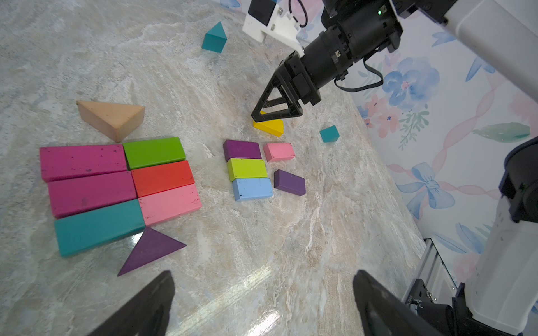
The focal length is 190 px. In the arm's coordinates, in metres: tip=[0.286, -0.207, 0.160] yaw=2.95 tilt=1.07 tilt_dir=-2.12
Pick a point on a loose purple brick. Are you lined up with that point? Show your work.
Loose purple brick: at (289, 181)
Going straight down, the gripper lands at: (191, 279)
Error right in the picture ≈ 0.135 m
Error up in the picture ≈ 0.138 m
Picture right, in the arm's axes = (cos(yaw), sin(yaw)) = (cos(2.95), sin(2.95)) = (-0.982, 0.190)
Picture up, in the arm's axes = (-sin(yaw), cos(yaw)) = (-0.190, -0.982)
Move = error right × picture right + error up × picture up = 0.135 × (-0.982, 0.190) + 0.138 × (-0.190, -0.982) = (-0.159, -0.110) m
New position = tip + move = (0.286, -0.207) + (-0.159, -0.110) = (0.127, -0.317) m
Length of the move = √((-0.159)² + (-0.110)²) = 0.193 m
Lined up (within 0.02 m)? 0.193 ≥ 0.02, so no
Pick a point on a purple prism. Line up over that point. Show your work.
Purple prism: at (148, 250)
Going straight down, the gripper lands at: (191, 279)
Error right in the picture ≈ -0.049 m
Error up in the picture ≈ 0.022 m
Picture right, in the arm's axes = (cos(yaw), sin(yaw)) = (cos(2.95), sin(2.95)) = (-0.982, 0.190)
Picture up, in the arm's axes = (-sin(yaw), cos(yaw)) = (-0.190, -0.982)
Move = error right × picture right + error up × picture up = -0.049 × (-0.982, 0.190) + 0.022 × (-0.190, -0.982) = (0.044, -0.031) m
New position = tip + move = (0.286, -0.207) + (0.044, -0.031) = (0.330, -0.238) m
Length of the move = √(0.044² + (-0.031)²) = 0.054 m
Already lined up (within 0.02 m)? 0.054 ≥ 0.02, so no
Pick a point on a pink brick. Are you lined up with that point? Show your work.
Pink brick: at (279, 151)
Going straight down, the gripper lands at: (191, 279)
Error right in the picture ≈ 0.115 m
Error up in the picture ≈ 0.187 m
Picture right, in the arm's axes = (cos(yaw), sin(yaw)) = (cos(2.95), sin(2.95)) = (-0.982, 0.190)
Picture up, in the arm's axes = (-sin(yaw), cos(yaw)) = (-0.190, -0.982)
Move = error right × picture right + error up × picture up = 0.115 × (-0.982, 0.190) + 0.187 × (-0.190, -0.982) = (-0.148, -0.162) m
New position = tip + move = (0.286, -0.207) + (-0.148, -0.162) = (0.138, -0.369) m
Length of the move = √((-0.148)² + (-0.162)²) = 0.219 m
Lined up (within 0.02 m)? 0.219 ≥ 0.02, so no
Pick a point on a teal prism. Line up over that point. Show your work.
Teal prism: at (214, 39)
Going straight down, the gripper lands at: (191, 279)
Error right in the picture ≈ -0.030 m (as if seen from straight overhead; perspective puts the point's pixel right of the landing spot)
Error up in the picture ≈ 0.353 m
Picture right, in the arm's axes = (cos(yaw), sin(yaw)) = (cos(2.95), sin(2.95)) = (-0.982, 0.190)
Picture up, in the arm's axes = (-sin(yaw), cos(yaw)) = (-0.190, -0.982)
Move = error right × picture right + error up × picture up = -0.030 × (-0.982, 0.190) + 0.353 × (-0.190, -0.982) = (-0.038, -0.352) m
New position = tip + move = (0.286, -0.207) + (-0.038, -0.352) = (0.248, -0.559) m
Length of the move = √((-0.038)² + (-0.352)²) = 0.354 m
Already lined up (within 0.02 m)? 0.354 ≥ 0.02, so no
